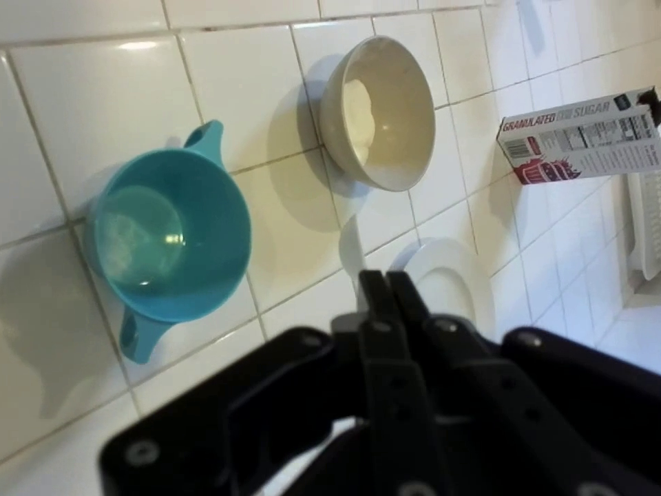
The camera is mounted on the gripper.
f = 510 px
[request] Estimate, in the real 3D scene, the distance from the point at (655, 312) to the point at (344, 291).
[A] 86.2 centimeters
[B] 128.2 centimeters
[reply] A
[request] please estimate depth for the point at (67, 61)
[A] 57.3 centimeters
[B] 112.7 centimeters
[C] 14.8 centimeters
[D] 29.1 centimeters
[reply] D
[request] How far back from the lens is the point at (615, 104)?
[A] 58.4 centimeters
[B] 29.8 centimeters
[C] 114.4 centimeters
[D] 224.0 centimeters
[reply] A
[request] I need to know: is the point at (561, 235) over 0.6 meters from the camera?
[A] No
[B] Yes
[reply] B
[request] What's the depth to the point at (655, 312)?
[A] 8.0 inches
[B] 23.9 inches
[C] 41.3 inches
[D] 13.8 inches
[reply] C
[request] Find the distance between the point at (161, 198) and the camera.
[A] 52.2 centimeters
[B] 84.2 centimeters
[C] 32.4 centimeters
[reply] C
